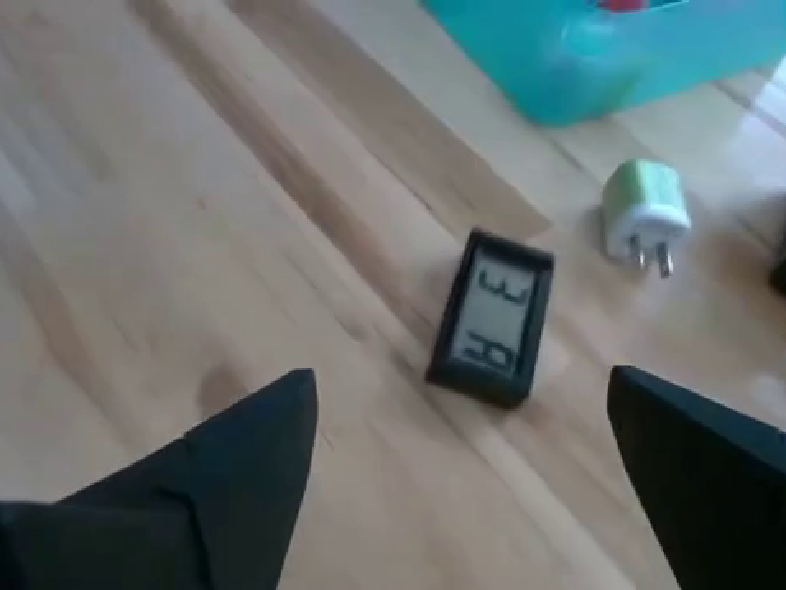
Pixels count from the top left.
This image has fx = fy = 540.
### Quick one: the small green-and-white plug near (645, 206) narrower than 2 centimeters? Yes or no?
No

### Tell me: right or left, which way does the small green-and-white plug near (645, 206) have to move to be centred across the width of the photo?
left

